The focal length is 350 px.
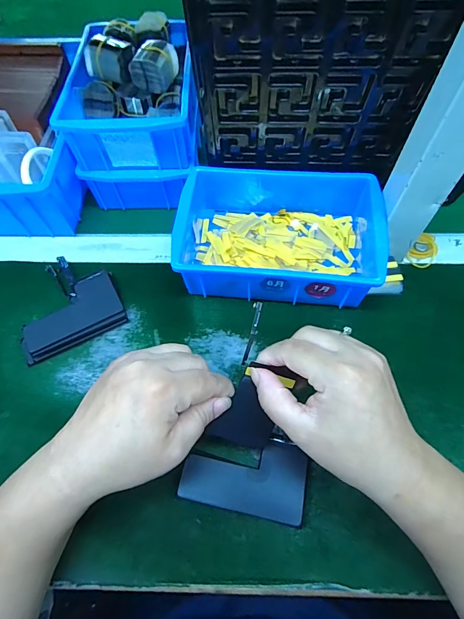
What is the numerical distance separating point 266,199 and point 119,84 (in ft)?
0.690

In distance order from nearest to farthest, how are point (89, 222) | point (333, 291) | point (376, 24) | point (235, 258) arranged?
1. point (376, 24)
2. point (333, 291)
3. point (235, 258)
4. point (89, 222)

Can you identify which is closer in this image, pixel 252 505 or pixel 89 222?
pixel 252 505

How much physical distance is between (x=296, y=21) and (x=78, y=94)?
0.809 ft

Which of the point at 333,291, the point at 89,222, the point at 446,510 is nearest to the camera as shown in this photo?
the point at 446,510

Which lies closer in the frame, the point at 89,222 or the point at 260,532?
the point at 260,532

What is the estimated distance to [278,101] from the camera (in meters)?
0.311

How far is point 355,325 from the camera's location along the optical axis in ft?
1.193

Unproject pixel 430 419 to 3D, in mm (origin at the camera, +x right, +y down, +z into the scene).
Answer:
(180, 100, 318)

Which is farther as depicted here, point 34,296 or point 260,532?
point 34,296

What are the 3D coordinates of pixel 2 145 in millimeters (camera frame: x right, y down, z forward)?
(-262, -188, 402)

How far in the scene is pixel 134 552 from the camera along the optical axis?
0.902ft

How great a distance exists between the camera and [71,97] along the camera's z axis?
37.0 cm

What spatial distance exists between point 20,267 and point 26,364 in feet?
0.407

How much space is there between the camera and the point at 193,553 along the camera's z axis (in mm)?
272

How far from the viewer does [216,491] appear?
27.1 cm

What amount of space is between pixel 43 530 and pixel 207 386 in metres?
0.122

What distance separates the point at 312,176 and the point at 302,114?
7.8 cm

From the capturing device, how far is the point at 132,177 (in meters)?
0.394

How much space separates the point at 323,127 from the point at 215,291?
189 millimetres

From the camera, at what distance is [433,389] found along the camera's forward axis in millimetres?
330

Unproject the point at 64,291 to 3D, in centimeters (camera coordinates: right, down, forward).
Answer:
(-18.4, -2.0, 38.4)

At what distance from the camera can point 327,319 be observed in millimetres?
369
